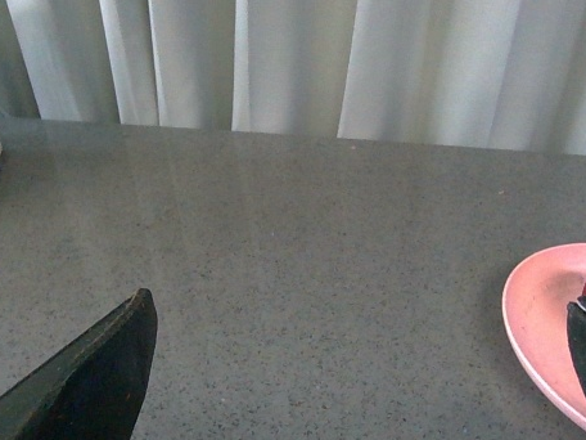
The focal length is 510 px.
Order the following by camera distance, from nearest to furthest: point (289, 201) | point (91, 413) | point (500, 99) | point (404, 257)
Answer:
point (91, 413)
point (404, 257)
point (289, 201)
point (500, 99)

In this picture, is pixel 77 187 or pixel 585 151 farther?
pixel 585 151

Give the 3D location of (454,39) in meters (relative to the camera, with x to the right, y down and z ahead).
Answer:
(0.204, -0.228, 0.632)

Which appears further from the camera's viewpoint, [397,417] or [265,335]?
[265,335]

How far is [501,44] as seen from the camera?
1.999ft

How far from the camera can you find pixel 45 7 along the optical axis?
2.220 feet

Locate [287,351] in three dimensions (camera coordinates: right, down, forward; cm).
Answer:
(-0.4, 10.2, 40.3)

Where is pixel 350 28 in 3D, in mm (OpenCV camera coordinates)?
(74, -245, 648)

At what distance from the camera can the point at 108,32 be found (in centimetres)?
68.1

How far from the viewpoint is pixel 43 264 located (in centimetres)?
50.4

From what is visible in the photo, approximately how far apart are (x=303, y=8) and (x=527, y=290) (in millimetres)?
427

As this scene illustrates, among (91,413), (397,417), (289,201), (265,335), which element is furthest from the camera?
(289,201)

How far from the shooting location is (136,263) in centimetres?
50.1

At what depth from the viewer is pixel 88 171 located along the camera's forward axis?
0.664m

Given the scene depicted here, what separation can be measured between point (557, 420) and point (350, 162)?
0.402 metres

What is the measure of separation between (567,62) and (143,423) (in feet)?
2.041

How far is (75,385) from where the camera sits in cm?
7.5

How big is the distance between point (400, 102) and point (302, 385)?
17.63 inches

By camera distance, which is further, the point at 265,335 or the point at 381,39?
the point at 381,39

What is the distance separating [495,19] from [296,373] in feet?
1.561

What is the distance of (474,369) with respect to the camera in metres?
0.384

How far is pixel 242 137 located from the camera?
0.746 metres

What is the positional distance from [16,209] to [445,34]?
1.834ft
